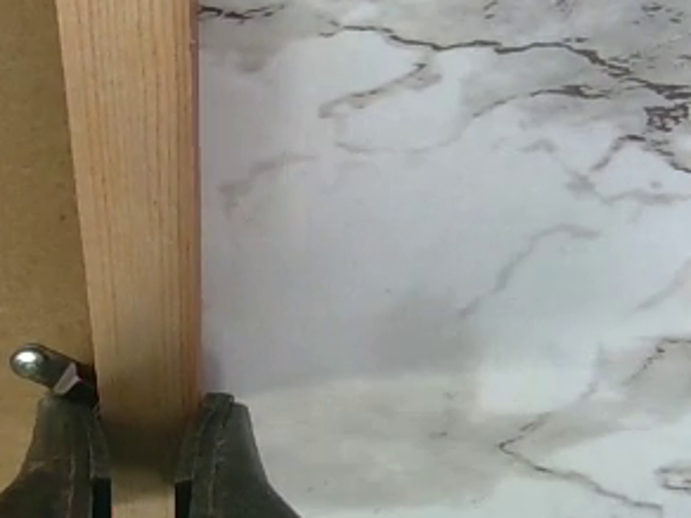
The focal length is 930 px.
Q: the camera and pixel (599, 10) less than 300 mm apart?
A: yes
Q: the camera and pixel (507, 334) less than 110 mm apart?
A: no
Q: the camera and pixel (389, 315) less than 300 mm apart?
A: yes
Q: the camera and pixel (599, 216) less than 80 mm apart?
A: no
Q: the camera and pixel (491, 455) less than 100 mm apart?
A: no
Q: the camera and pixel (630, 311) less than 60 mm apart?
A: no
